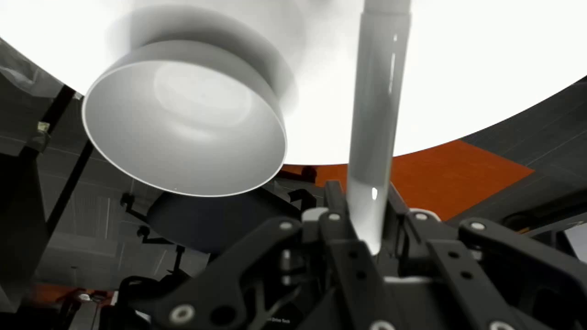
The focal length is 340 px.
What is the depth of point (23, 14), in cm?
27.2
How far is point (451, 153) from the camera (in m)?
1.68
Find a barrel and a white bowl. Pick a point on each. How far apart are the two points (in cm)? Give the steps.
Barrel: pixel (378, 92), depth ≈ 13.0 cm
White bowl: pixel (183, 128), depth ≈ 36.8 cm
Offset in the image plane ≈ 15.5 cm
Depth offset = 36.8 - 13.0 = 23.8 cm
Distance = sqrt(offset in the image plane^2 + depth offset^2) = sqrt(15.5^2 + 23.8^2) = 28.4 cm
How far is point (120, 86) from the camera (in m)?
0.29
